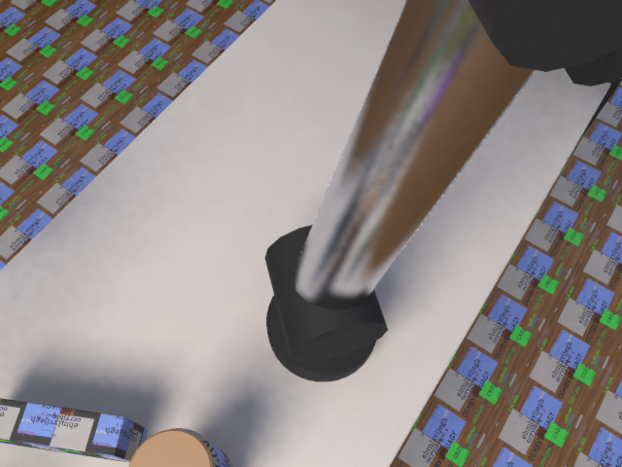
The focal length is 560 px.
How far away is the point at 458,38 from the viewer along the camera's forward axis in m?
0.272

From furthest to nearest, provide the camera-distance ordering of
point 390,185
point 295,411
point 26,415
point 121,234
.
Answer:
point 121,234 > point 295,411 > point 26,415 > point 390,185

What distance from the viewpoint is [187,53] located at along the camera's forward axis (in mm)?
1852

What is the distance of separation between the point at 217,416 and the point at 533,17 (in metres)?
0.571

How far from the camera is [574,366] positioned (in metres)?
1.384

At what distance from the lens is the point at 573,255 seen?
1.520m

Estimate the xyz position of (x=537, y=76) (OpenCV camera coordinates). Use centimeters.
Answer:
(36.5, -25.2, 90.7)

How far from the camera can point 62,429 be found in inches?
22.51

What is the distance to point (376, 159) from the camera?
36.2 centimetres

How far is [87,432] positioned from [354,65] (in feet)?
2.157

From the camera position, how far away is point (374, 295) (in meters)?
0.579

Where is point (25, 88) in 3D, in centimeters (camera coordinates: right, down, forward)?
(-90.2, -46.0, 178.4)

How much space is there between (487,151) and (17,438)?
0.703 m

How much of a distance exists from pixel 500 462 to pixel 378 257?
104.2 centimetres

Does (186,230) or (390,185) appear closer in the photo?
(390,185)

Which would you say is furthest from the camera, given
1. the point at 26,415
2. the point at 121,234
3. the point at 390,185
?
the point at 121,234

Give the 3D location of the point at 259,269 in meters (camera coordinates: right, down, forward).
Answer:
(-0.069, 0.047, 0.754)

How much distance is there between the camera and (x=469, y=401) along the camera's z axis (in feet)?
4.415

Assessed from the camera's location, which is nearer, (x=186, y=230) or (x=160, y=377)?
(x=160, y=377)

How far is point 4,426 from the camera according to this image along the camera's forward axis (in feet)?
1.880

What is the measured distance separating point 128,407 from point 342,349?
0.271 m

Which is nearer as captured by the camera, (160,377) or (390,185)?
(390,185)

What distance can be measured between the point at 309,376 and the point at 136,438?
0.203 meters
